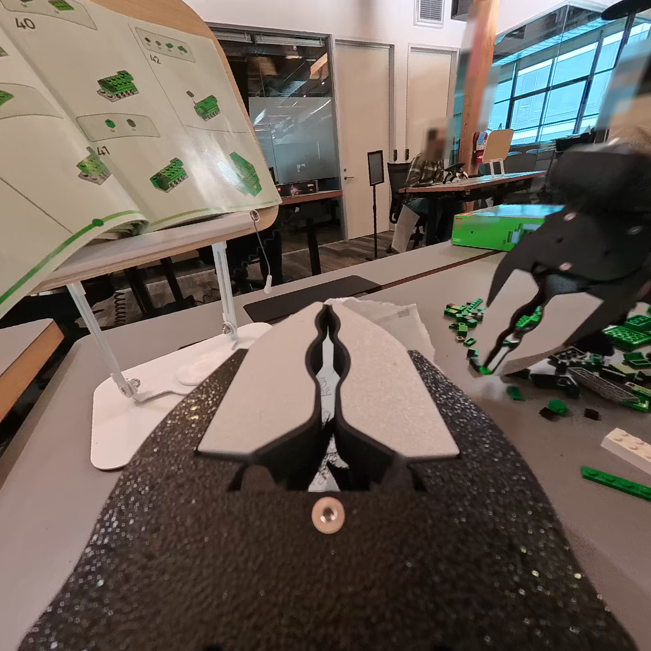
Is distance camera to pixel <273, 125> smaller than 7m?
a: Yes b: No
a
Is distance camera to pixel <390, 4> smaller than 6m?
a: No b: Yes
b
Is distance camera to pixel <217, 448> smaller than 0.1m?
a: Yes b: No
a
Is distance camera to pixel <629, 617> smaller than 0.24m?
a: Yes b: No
a
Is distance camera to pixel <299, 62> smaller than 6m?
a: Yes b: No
a
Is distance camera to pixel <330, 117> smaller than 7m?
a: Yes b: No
a
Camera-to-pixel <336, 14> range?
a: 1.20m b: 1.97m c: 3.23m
c
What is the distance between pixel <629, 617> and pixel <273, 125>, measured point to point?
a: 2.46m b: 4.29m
b
